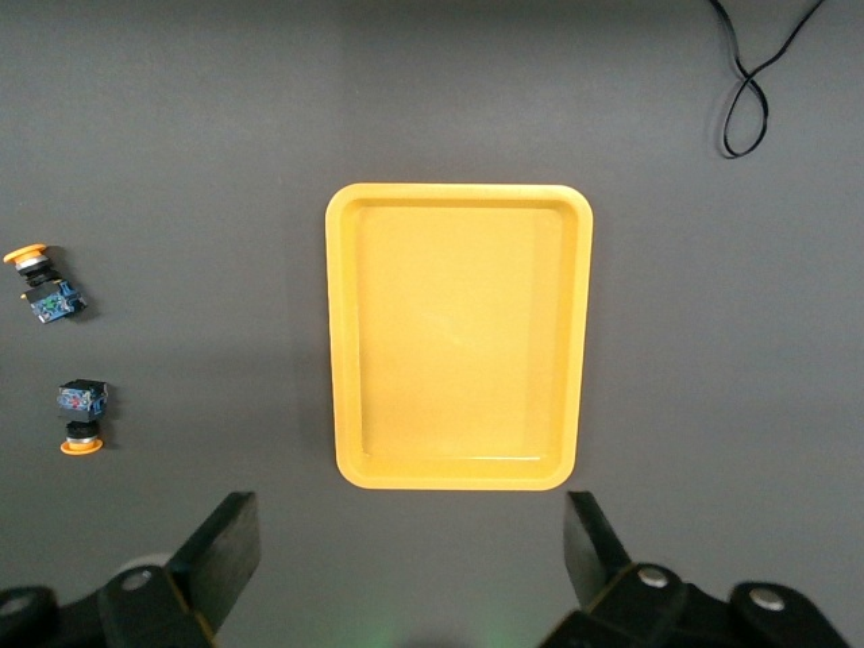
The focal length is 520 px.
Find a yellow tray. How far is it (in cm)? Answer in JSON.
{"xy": [459, 338], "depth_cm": 57.3}
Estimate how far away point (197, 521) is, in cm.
63.7
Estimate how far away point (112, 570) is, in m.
0.66
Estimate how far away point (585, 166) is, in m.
0.53
